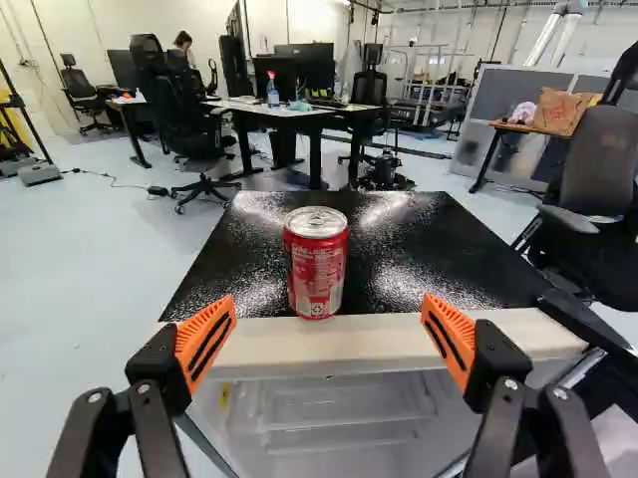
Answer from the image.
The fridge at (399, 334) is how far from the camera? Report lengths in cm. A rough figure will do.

It's 23 centimetres away.

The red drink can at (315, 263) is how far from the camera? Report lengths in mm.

201 millimetres or so.

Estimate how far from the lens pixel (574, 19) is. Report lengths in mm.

Somewhere near 2220 millimetres.

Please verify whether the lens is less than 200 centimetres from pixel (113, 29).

Nope

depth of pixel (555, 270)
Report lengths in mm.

I'd estimate 1020 millimetres.

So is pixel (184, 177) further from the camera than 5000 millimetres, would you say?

Nope

